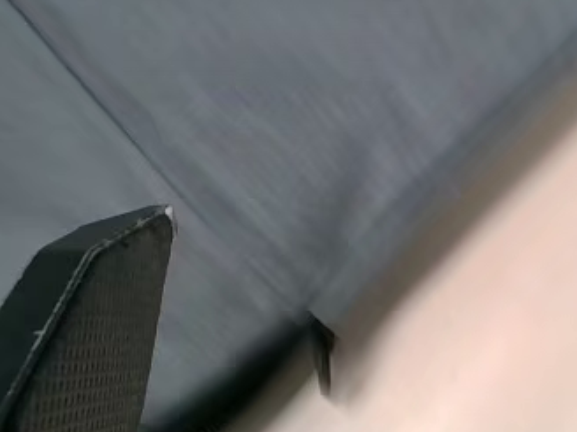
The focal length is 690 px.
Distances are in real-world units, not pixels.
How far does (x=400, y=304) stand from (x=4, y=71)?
0.537 ft

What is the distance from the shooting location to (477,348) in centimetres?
18.1

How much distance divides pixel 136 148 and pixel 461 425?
0.12 meters

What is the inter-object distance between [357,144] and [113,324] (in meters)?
0.12

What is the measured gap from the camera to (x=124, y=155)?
0.21m

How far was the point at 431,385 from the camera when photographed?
18.0cm

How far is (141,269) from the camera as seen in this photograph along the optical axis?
3.60 inches

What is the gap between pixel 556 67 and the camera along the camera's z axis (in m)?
0.19

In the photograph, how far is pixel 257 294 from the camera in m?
0.18

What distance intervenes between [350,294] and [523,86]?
7.7 cm

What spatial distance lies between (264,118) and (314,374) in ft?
0.25

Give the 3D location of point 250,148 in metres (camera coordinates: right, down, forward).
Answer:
(-0.011, -0.020, 0.202)

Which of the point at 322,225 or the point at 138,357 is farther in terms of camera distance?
the point at 322,225

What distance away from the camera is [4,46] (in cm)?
25.8

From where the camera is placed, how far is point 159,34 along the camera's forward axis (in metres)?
0.24

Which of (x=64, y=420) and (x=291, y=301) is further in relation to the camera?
(x=291, y=301)

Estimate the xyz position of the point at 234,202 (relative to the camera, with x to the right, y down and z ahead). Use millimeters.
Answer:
(-15, -4, 194)

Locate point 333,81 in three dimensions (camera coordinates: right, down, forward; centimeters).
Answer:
(1.4, -4.1, 20.5)

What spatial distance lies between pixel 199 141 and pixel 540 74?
4.01 inches

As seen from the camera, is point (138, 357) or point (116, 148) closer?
point (138, 357)

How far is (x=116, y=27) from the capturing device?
244 mm
